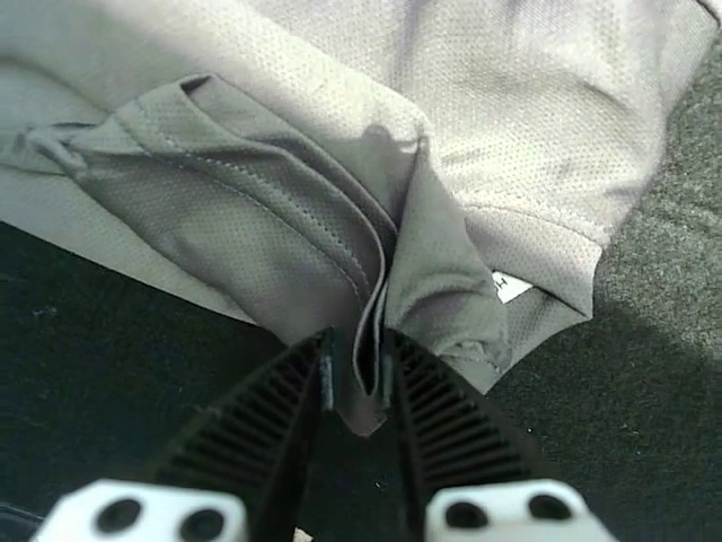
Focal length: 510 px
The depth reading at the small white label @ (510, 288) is 0.153 m.
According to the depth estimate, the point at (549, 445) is 0.203 m from the camera.
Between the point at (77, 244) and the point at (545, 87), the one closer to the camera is the point at (545, 87).
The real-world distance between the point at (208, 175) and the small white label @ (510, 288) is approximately 0.093 m.
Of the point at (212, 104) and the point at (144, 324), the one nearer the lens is the point at (212, 104).
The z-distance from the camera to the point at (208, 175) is 0.142 m.
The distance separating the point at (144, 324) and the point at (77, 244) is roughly 0.036 m.
